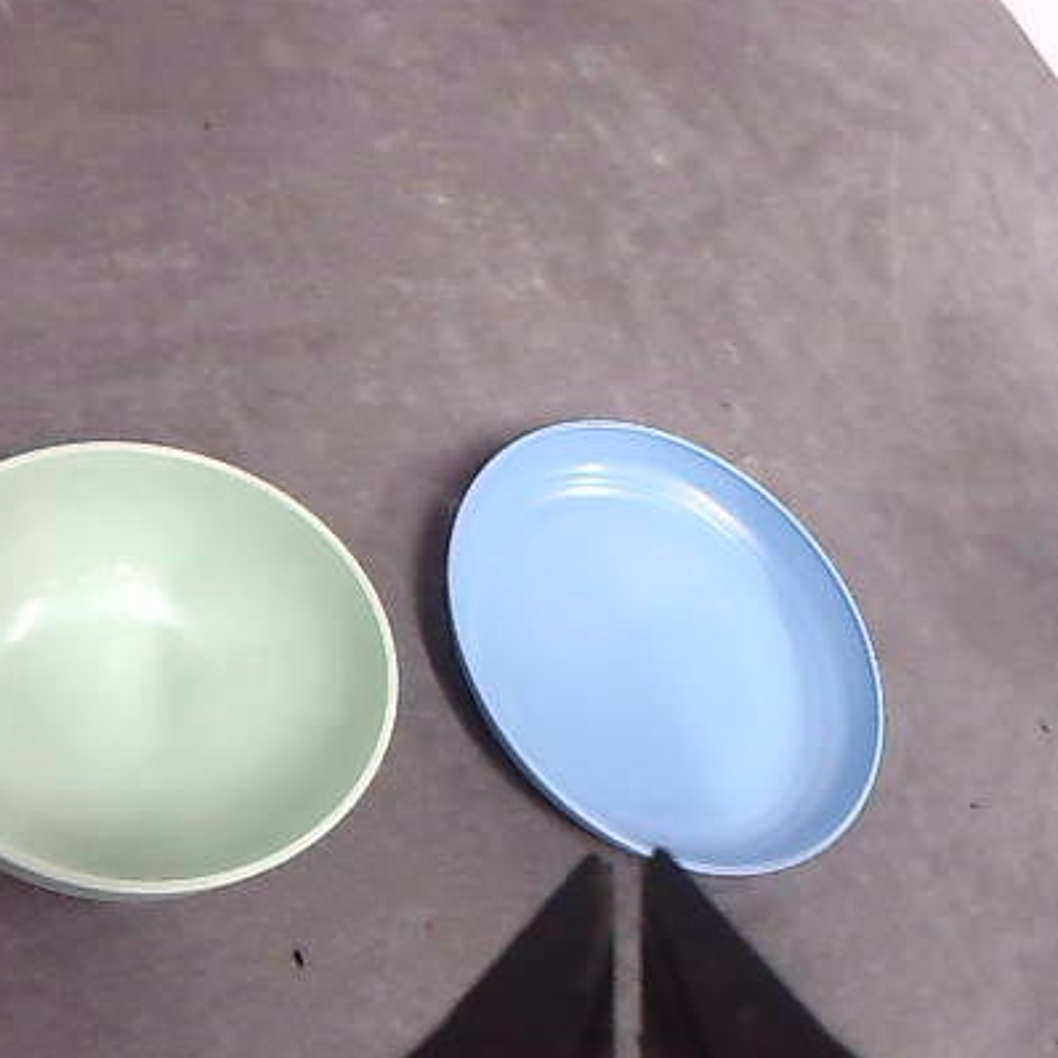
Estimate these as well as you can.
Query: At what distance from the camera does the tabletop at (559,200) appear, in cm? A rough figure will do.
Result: 61cm
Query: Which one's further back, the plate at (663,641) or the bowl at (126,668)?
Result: the plate
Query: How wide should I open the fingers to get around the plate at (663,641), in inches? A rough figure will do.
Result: 8in
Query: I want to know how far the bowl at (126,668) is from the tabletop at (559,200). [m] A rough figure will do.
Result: 0.35m
